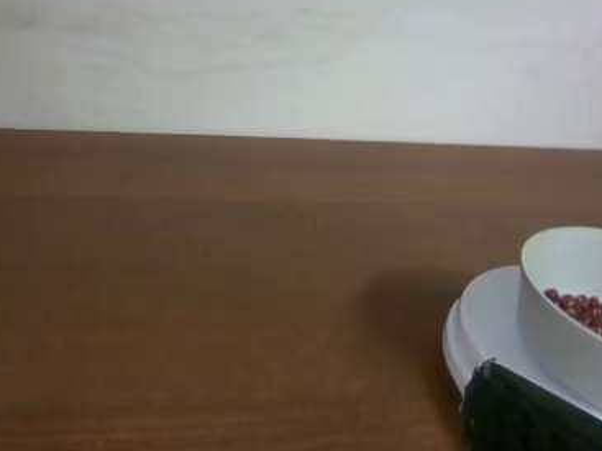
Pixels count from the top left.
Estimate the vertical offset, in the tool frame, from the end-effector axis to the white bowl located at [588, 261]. down: 10 centimeters
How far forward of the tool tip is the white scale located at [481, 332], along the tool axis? 17 centimeters
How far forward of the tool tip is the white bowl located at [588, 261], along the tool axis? 20 centimeters
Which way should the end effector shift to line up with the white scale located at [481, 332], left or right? right
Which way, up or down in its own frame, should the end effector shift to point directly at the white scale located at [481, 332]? down
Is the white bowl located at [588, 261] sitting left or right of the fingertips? right
